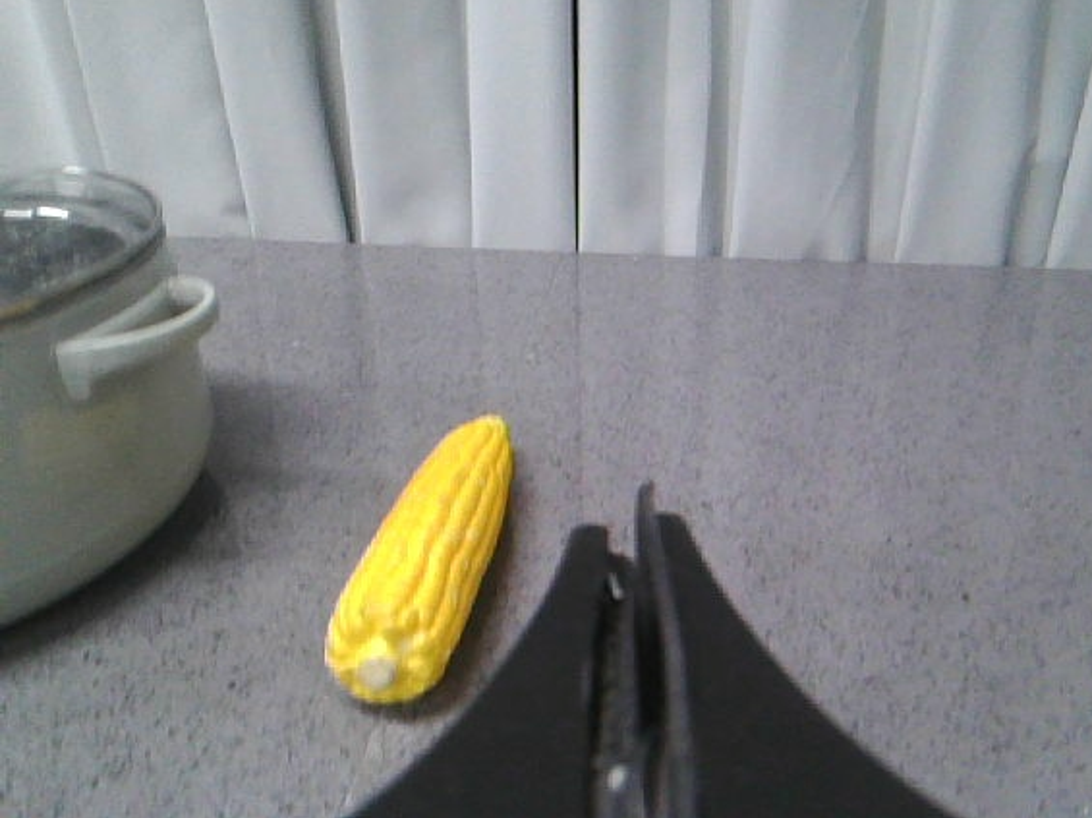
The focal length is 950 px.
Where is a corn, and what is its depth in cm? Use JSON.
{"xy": [410, 592], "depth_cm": 34.8}
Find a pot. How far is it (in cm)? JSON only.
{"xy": [105, 399], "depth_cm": 38.1}
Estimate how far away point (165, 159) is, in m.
0.808
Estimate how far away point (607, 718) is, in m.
0.078
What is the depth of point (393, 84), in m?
0.764
